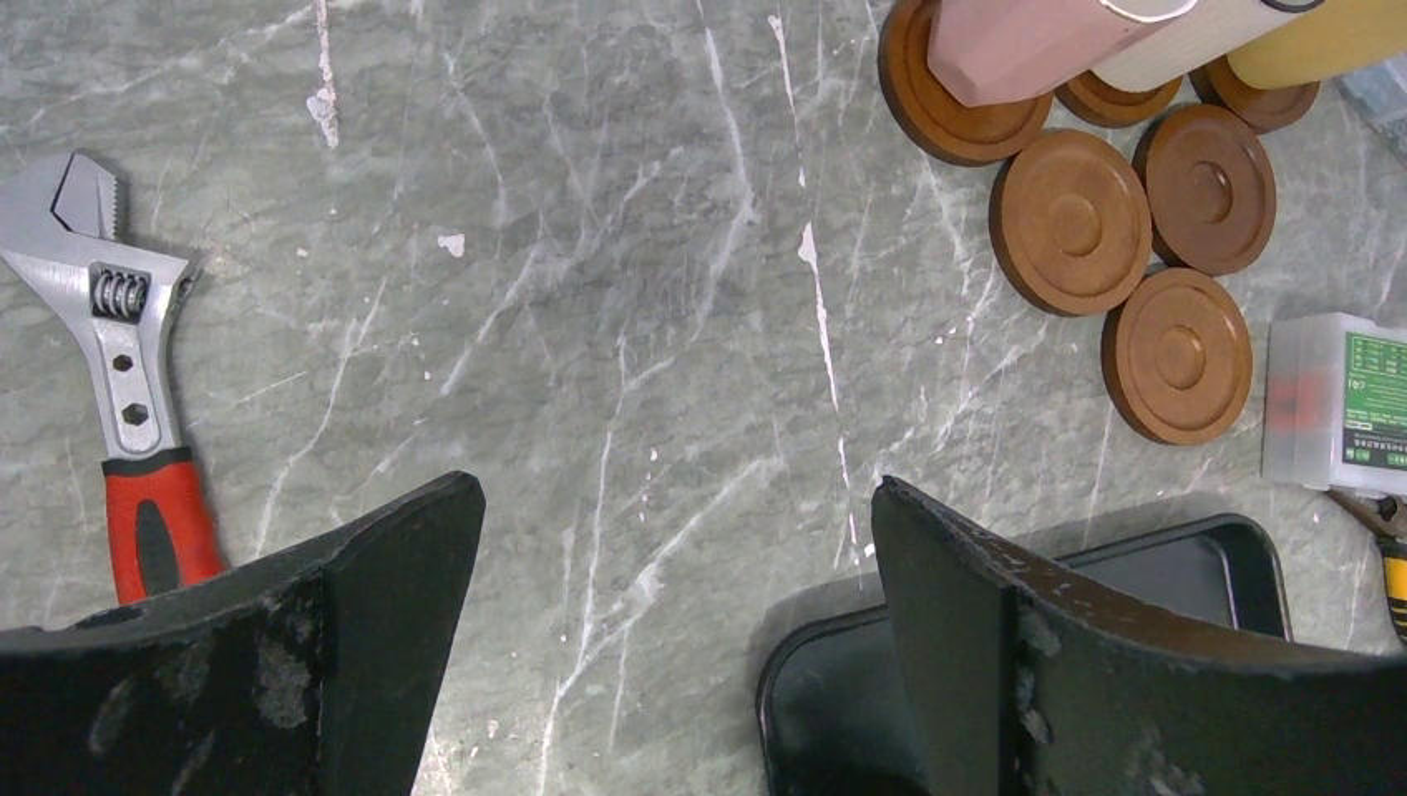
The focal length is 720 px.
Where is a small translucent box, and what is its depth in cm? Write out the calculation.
Pixel: (1336, 364)
Endpoints: (1334, 314), (1334, 486)
Size in the image = 486 - 314 = 172 px
True size: about 10.5 cm
Distance from the camera = focal length * true size / size in the image = 720 * 10.5 / 172 = 44.0 cm
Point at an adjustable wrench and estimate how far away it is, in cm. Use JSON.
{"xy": [115, 289], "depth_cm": 28.1}
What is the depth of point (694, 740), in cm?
35.1
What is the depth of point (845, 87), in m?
0.390
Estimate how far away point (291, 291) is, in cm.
31.0
